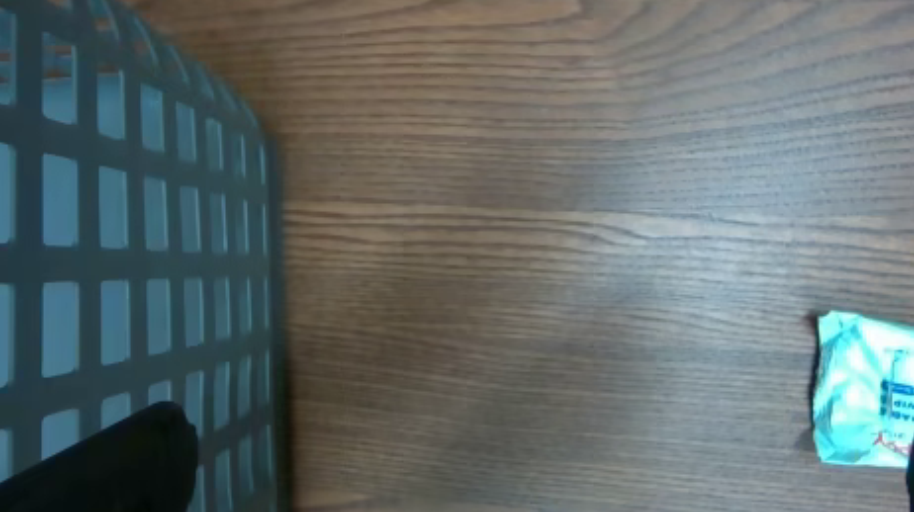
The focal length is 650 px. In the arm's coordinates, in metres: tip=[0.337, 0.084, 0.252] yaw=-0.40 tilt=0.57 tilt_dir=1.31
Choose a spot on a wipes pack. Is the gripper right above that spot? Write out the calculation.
Wipes pack: at (897, 366)
Spot straight below the gripper: (572, 326)
Gap right in the picture ≈ 0.159 m
Gap up in the picture ≈ -0.016 m
Picture right, in the arm's axes = (cos(yaw), sin(yaw)) = (cos(-0.40), sin(-0.40)) = (0.921, -0.389)
Picture up, in the arm's axes = (-sin(yaw), cos(yaw)) = (0.389, 0.921)
Move = gap right × picture right + gap up × picture up = 0.159 × (0.921, -0.389) + (-0.016) × (0.389, 0.921) = (0.140, -0.077) m
Target = tip + move = (0.337, 0.084) + (0.140, -0.077) = (0.477, 0.007) m
Distance to move = √(0.140² + (-0.077)²) = 0.160 m
Lined up (within 0.02 m)? 0.160 ≥ 0.02, so no
